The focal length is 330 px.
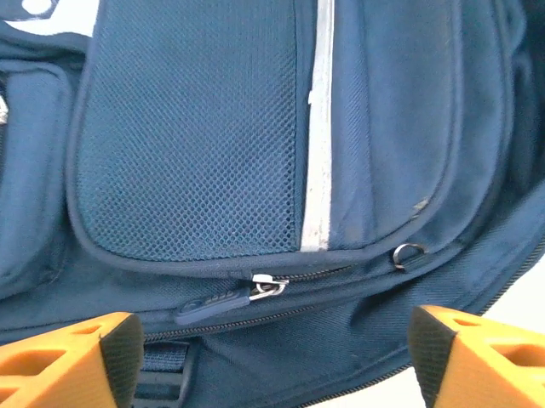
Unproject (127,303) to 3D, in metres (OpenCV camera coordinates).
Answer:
(-0.057, 0.040, 0.133)

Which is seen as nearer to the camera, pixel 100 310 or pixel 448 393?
pixel 448 393

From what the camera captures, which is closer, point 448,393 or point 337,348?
point 448,393

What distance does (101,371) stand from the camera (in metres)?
0.07

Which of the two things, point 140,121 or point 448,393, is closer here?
point 448,393

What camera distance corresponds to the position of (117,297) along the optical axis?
0.440ft

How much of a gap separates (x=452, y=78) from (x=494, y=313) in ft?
0.44

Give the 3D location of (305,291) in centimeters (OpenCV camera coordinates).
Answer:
(1.3, 3.3, 12.6)

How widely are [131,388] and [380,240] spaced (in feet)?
0.28

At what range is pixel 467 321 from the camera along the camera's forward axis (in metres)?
0.08

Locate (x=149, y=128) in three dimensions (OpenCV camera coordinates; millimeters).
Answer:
(-47, -30, 132)

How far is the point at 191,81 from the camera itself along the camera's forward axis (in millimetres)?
138

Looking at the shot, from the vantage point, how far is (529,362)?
7.0 centimetres

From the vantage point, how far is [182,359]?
5.41 inches

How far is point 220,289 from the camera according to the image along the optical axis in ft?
0.42

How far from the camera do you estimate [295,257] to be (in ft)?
0.36

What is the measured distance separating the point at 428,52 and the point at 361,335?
11.5cm

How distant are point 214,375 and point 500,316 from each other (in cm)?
15.5

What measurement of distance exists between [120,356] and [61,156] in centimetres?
10.1

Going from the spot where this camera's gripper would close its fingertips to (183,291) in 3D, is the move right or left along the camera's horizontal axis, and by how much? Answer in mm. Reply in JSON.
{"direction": "left", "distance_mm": 36}

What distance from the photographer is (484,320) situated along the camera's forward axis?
0.257ft

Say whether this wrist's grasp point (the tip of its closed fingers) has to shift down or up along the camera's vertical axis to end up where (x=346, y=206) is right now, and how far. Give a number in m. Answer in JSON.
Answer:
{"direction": "up", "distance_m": 0.034}

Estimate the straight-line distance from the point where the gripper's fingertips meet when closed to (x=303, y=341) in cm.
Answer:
5.2

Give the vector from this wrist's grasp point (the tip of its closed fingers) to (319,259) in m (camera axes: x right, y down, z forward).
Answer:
(0.015, -0.016, 0.017)
